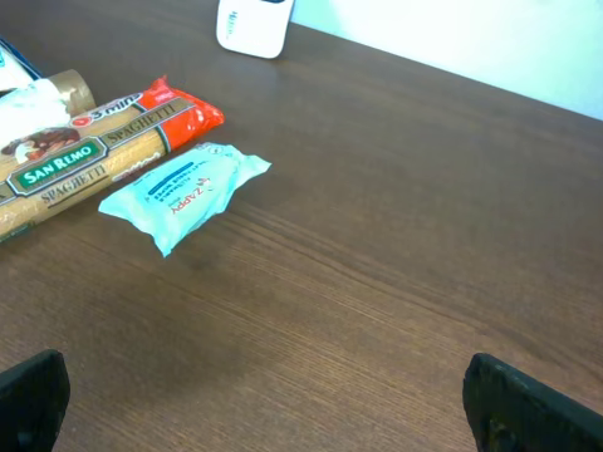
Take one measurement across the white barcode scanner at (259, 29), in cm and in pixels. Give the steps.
Physical size ≈ 9.0 cm
Endpoints: (217, 29), (285, 29)
Size in pixels = 285 - 217 = 68 px
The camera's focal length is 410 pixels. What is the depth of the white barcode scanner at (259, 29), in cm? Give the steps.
Depth = focal length * physical size / size in pixels = 410 * 9.0 / 68 = 54.3 cm
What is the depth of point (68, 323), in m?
0.282
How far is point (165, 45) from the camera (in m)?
0.544
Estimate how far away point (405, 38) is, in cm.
59.7
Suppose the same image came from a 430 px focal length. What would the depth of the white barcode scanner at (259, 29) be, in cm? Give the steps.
Depth = focal length * physical size / size in pixels = 430 * 9.0 / 68 = 56.9 cm
